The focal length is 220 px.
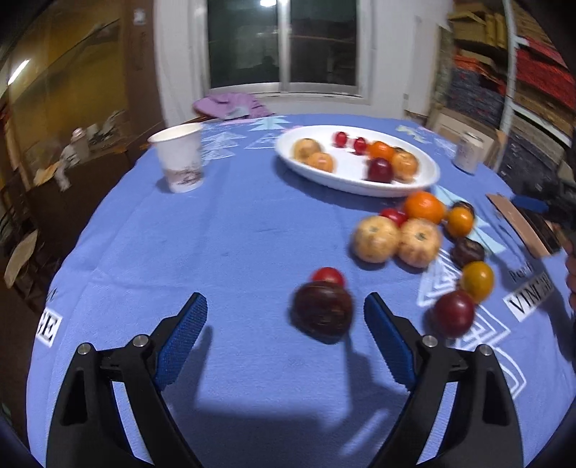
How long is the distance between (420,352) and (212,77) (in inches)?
65.11

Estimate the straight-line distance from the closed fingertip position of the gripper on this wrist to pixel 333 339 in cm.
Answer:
4.7

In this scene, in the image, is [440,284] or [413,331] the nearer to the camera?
[413,331]

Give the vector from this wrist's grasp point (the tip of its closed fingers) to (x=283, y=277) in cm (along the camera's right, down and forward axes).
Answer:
(-0.1, -0.3, 4.4)

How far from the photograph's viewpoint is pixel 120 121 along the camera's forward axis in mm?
824

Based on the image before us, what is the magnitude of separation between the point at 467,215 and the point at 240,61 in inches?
60.84

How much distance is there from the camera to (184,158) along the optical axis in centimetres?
24.8

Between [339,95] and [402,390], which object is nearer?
[402,390]

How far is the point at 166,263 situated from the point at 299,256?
122 millimetres

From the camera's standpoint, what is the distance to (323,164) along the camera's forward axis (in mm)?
260

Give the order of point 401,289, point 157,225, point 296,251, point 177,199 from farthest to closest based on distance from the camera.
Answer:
point 177,199 → point 157,225 → point 296,251 → point 401,289

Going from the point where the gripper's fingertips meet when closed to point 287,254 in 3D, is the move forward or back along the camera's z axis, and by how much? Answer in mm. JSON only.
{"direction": "forward", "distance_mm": 63}

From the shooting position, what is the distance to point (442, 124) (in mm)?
1103

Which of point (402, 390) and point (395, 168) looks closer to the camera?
point (402, 390)

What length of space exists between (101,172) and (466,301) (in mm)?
1251

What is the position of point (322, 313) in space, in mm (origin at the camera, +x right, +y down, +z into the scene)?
(21, 43, 118)

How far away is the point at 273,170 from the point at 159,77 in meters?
1.338

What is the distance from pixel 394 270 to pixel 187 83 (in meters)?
1.480

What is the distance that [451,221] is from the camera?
198 millimetres

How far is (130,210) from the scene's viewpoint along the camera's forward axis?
0.244m

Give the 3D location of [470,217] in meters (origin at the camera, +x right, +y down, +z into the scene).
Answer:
(0.211, -0.022, 0.185)

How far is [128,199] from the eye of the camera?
261 mm

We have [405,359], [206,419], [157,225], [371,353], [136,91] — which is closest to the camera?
[405,359]

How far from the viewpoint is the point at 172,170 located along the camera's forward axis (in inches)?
10.01

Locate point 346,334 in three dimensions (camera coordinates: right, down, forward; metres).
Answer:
(0.043, 0.067, 0.137)

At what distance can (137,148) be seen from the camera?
82.8cm

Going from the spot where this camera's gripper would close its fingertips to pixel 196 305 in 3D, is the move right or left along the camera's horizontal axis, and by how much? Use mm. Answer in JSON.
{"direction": "left", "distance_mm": 42}
